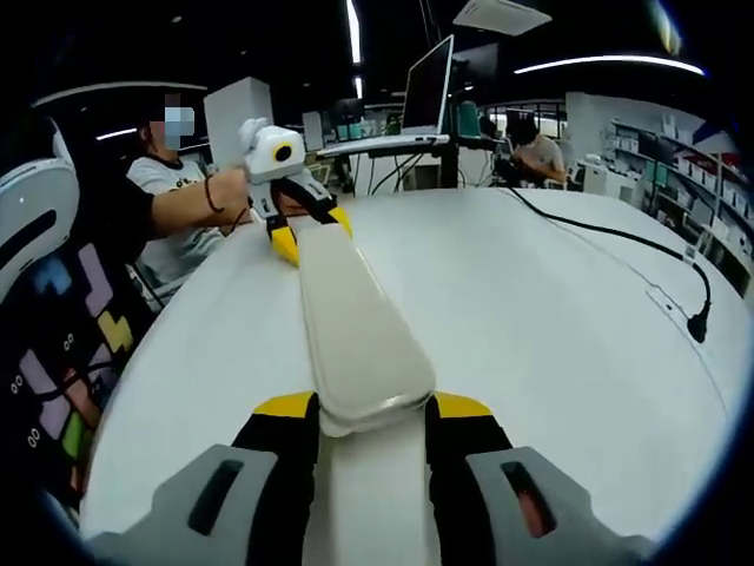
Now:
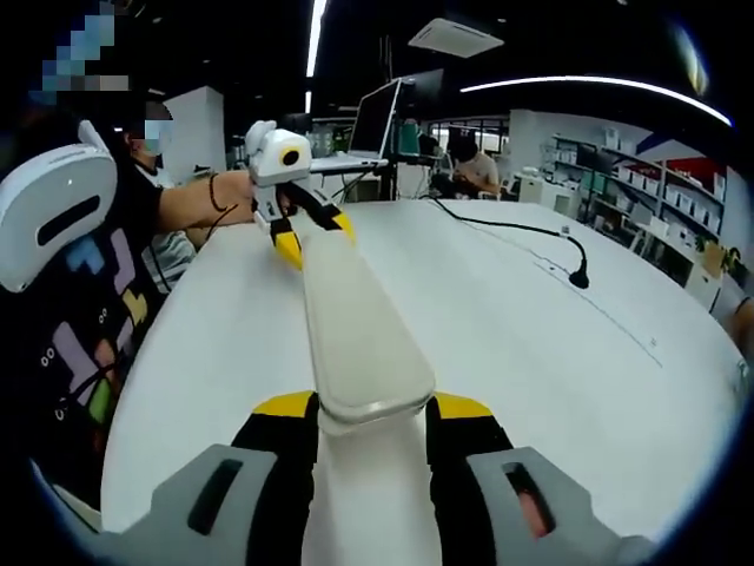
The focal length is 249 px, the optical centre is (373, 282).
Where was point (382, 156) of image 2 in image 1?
[441, 131]
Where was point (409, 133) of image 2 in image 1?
[468, 115]
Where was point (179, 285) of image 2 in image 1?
[169, 310]
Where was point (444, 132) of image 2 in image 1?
[502, 117]
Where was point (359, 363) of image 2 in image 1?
moved
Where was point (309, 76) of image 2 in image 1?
[356, 61]
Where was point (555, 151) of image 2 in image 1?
[615, 138]
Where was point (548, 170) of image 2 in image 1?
[609, 158]
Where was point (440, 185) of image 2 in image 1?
[503, 172]
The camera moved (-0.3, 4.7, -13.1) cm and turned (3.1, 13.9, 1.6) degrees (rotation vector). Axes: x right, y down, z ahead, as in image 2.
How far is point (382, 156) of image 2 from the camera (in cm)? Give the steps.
In image 1: (441, 131)
Lens distortion: too large to triangulate
Estimated depth: about 57.3 cm
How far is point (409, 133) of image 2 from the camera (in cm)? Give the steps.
In image 1: (468, 115)
Lens distortion: too large to triangulate
Estimated depth: about 158.1 cm
